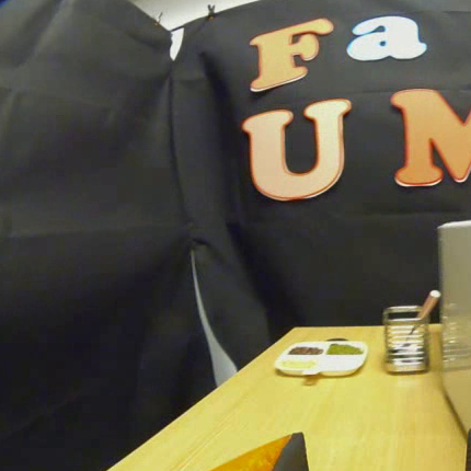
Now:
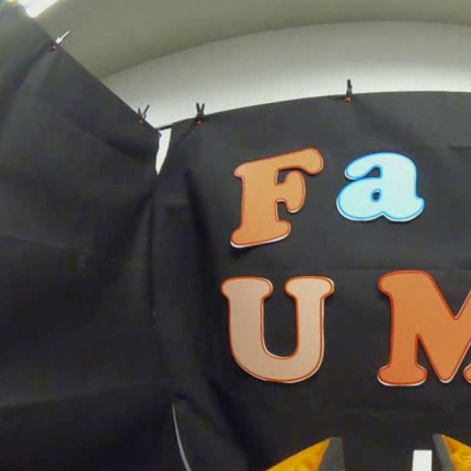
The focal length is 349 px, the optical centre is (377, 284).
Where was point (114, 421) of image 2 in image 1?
[137, 259]
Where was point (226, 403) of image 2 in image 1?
[244, 245]
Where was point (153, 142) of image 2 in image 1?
[168, 39]
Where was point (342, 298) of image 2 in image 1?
[358, 115]
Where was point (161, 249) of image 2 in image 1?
[182, 109]
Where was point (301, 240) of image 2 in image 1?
[317, 79]
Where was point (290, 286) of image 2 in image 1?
[310, 110]
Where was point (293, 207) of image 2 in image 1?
[307, 57]
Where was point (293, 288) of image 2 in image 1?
[312, 112]
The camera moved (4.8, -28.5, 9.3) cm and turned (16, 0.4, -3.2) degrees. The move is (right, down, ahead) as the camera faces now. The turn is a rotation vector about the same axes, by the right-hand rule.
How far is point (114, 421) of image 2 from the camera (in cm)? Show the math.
In image 1: (137, 259)
Lens distortion: too large to triangulate
Depth by eye: about 61.7 cm
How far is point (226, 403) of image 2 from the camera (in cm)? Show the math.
In image 1: (244, 245)
Lens distortion: too large to triangulate
Depth by eye: about 89.4 cm
